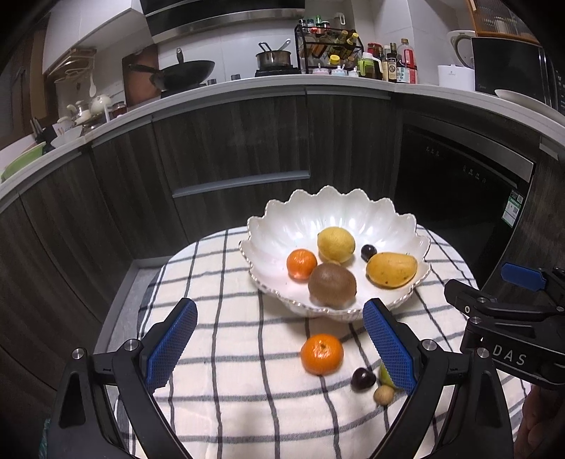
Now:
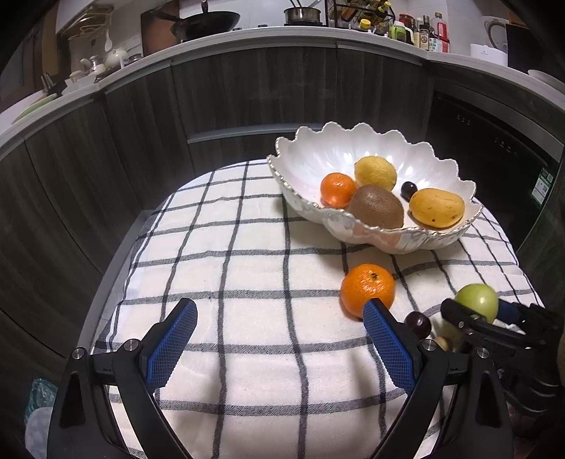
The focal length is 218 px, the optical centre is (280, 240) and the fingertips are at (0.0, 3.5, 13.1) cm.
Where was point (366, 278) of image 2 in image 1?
[317, 347]
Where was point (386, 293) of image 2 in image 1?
[333, 358]
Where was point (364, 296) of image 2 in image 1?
[315, 361]
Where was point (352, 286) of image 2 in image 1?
[307, 353]
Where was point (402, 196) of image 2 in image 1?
[362, 258]
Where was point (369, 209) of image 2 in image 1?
[323, 288]
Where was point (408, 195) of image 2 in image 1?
[367, 257]
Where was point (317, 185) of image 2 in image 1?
[285, 259]
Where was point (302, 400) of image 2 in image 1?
[275, 431]
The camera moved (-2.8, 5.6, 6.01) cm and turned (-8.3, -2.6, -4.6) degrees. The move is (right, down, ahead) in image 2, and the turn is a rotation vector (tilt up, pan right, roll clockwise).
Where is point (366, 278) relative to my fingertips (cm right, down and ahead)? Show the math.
Match in image 1: (317, 347)
Lens distortion: too large to triangulate
Estimated depth ≈ 16.1 cm
Right of the camera ≈ 6.9 cm
Down from the camera ≈ 3.0 cm
From the fingertips = (right, down, depth) - fingertips = (6.9, 3.0, 16.1) - (0.0, 3.5, 13.1) = (6.9, -0.5, 3.0) cm
Between the fingers? no
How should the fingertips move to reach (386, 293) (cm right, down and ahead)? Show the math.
Match in image 1: (333, 358)
Lens distortion: too large to triangulate
Estimated depth ≈ 15.4 cm
Right of the camera ≈ 8.5 cm
Down from the camera ≈ 4.3 cm
From the fingertips = (right, down, depth) - fingertips = (8.5, 4.3, 15.4) - (0.0, 3.5, 13.1) = (8.5, 0.8, 2.3) cm
Between the fingers? no
